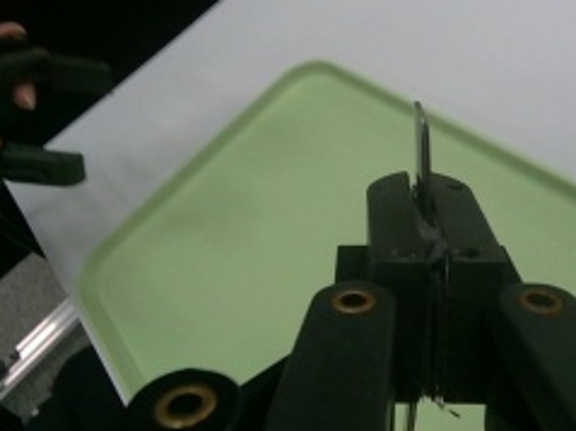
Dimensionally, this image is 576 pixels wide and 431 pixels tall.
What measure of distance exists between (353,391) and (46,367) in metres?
1.495

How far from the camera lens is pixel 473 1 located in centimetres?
41.0

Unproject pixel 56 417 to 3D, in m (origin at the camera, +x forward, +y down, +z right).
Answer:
(0.475, 0.166, -0.187)

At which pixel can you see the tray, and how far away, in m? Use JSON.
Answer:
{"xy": [259, 213], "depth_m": 0.394}

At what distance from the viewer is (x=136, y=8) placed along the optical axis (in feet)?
3.290

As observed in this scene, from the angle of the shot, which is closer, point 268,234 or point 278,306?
point 278,306

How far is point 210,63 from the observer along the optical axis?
536 mm

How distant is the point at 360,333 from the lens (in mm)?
65

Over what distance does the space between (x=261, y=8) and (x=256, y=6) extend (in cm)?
1.0

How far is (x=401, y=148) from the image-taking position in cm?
36.2

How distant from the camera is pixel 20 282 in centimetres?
157.6

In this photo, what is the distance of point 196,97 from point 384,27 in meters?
0.191

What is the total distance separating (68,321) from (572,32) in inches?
53.88

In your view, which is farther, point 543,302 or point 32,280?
point 32,280

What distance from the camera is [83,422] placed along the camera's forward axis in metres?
0.458

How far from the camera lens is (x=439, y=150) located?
344mm

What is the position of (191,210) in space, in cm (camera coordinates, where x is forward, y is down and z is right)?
(43.0, -0.4, -7.3)
